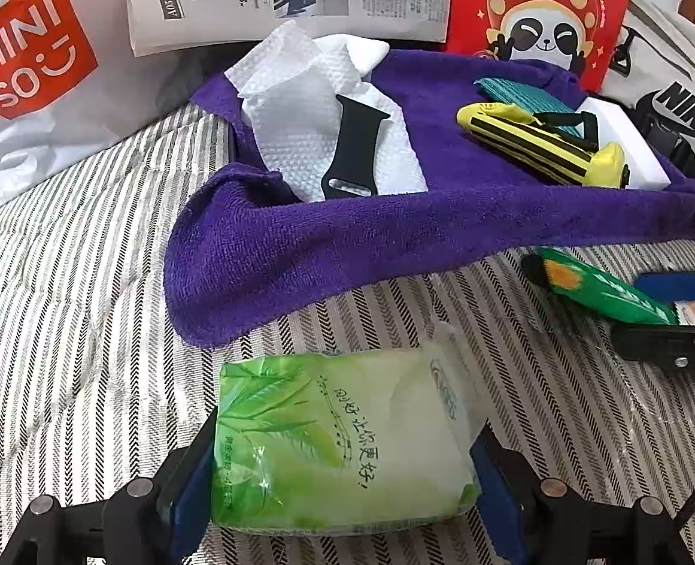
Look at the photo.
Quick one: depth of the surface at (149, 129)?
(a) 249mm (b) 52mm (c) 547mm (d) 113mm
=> a
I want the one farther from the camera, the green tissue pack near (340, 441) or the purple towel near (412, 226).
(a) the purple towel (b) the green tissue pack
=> a
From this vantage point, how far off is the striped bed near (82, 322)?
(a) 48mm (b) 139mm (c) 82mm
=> b
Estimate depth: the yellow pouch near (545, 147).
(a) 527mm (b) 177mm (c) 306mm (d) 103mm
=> b
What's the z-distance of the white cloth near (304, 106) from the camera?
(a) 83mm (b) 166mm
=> b
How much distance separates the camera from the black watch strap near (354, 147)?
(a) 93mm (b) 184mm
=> b
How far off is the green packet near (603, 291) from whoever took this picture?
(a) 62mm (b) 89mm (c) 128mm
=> c
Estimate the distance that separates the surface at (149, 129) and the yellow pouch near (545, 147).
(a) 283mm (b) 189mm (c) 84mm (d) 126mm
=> a
